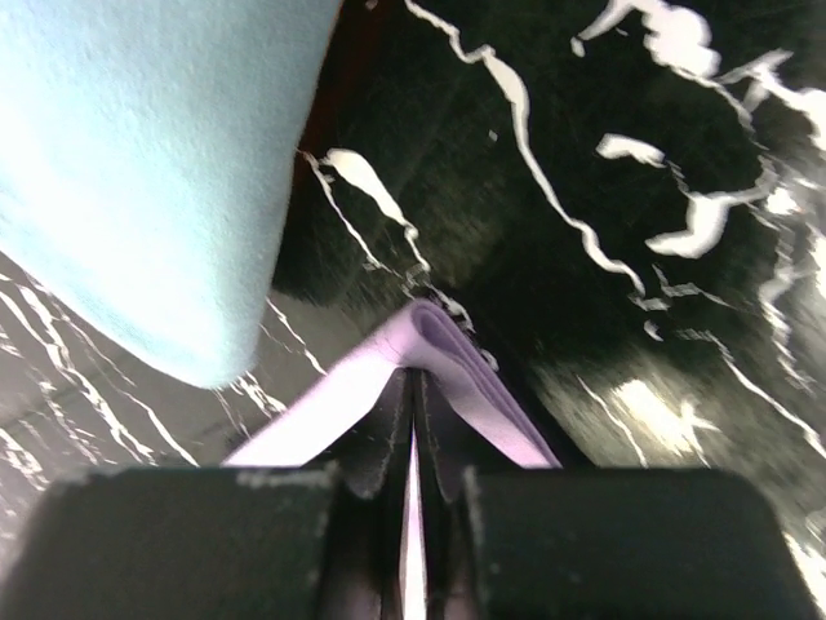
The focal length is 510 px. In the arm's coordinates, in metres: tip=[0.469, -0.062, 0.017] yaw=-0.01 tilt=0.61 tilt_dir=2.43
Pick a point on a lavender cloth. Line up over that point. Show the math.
Lavender cloth: pixel (420, 339)
Going straight down, the gripper lands at: (421, 371)
Gap right in the picture ≈ 0.005 m
Gap up in the picture ≈ 0.017 m
Picture right, in the arm's axes = (cos(yaw), sin(yaw)) = (cos(-0.01), sin(-0.01)) = (1.000, -0.010)
Picture up, in the arm's axes = (-sin(yaw), cos(yaw)) = (0.010, 1.000)
Move = gap right × picture right + gap up × picture up = 0.005 × (1.000, -0.010) + 0.017 × (0.010, 1.000) = (0.005, 0.017) m
New position = tip + move = (0.469, -0.062) + (0.005, 0.017) = (0.474, -0.045) m
Length of the move = √(0.005² + 0.017²) = 0.018 m
Lined up already (within 0.02 m)? 0.018 < 0.02, so yes
